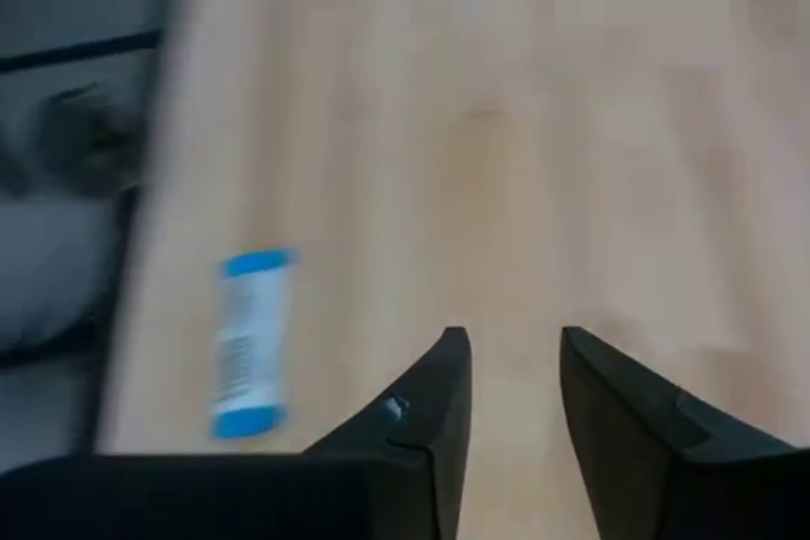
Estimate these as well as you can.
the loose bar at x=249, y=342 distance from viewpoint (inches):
10
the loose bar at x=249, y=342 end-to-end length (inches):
4
